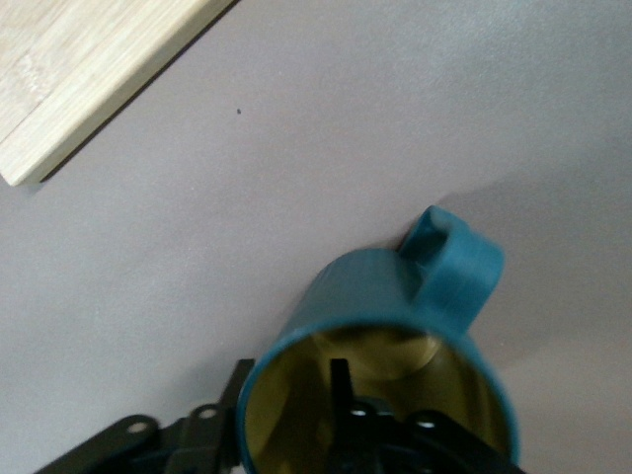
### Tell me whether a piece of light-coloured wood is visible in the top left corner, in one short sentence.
Yes, a light-coloured piece of wood is visible in the top left corner.

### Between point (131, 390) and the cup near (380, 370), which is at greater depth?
point (131, 390)

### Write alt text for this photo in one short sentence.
A black gripper at the rim of a blue mug lying on a plain grey surface, with the corner of a wooden board nearby.

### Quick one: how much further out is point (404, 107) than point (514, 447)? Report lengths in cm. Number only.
5.7

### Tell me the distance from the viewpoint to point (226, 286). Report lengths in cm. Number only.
21.1

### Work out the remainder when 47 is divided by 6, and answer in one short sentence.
The remainder is 5.

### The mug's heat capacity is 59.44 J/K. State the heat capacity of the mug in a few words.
59.44 J/K

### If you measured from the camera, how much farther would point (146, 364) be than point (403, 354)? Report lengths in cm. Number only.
4.3

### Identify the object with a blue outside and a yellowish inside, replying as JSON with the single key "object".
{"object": "mug"}

